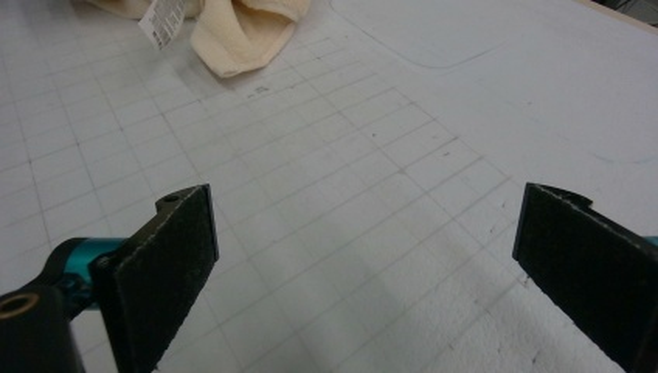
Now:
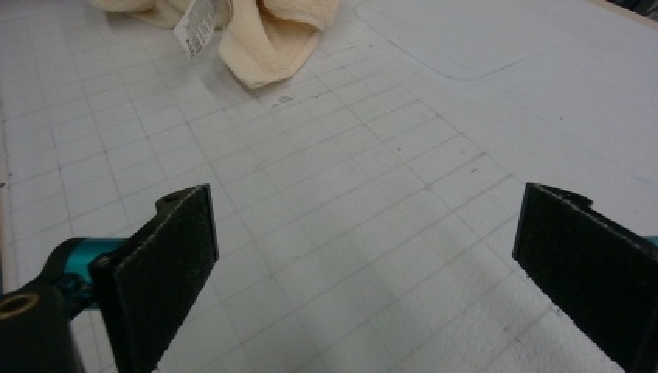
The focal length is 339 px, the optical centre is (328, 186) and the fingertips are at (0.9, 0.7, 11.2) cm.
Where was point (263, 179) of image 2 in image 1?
[239, 167]
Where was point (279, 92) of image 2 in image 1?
[254, 82]
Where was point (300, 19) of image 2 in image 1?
[273, 10]
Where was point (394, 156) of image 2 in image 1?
[370, 142]
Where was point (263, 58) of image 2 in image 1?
[234, 48]
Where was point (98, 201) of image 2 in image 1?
[71, 192]
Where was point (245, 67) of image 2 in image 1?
[217, 57]
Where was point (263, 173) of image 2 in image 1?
[239, 161]
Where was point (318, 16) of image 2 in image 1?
[291, 6]
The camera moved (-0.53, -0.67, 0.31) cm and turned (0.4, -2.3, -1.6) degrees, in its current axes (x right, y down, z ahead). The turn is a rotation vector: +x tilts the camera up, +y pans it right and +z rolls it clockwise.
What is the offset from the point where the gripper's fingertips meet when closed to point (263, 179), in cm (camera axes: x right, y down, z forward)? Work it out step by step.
Same point in image 1: (239, 167)
Lens distortion: small
With the camera's turn undone = (239, 167) rotated by (-0.4, 2.3, 1.6) degrees = (254, 167)
Shift in y = 167 − 179 = -12 px
Pixels from centre = 167 − 186 = -19 px
Depth = (focal length × move down − pixels from centre × move ahead) / shift = (339 × (-0.67) − (-19) × 0.31) / (-12) = (-227.13 − (-5.89)) / (-12) = -221.24 / (-12) = 18.4 cm
Right of the camera = (x − centre x) × depth / focal length = (263 − 328) × 18.4 / 339 = -3.5 cm
Down from the camera = (y − centre y) × depth / focal length = (179 − 186) × 18.4 / 339 = -0.4 cm
From the fingertips = (right, down, depth) − fingertips = (-3.5, -0.4, 18.4) − (0.9, 0.7, 11.2) = (-4.4, -1.1, 7.2) cm
Between the fingers? no
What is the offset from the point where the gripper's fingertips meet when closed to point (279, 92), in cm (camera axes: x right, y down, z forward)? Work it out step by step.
Same point in image 1: (254, 82)
Lens distortion: small
With the camera's turn undone = (254, 82) rotated by (-0.4, 2.3, 1.6) degrees = (271, 84)
Shift in x = 271 − 279 = -8 px, too small to triangulate
Estimated depth ≈ 23.1 cm
Right of the camera = (x − centre x) × depth / focal length = (279 − 328) × 23.1 / 339 = -3.3 cm
Down from the camera = (y − centre y) × depth / focal length = (92 − 186) × 23.1 / 339 = -6.4 cm
From the fingertips = (right, down, depth) − fingertips = (-3.3, -6.4, 23.1) − (0.9, 0.7, 11.2) = (-4.2, -7.1, 11.9) cm
Between the fingers? no
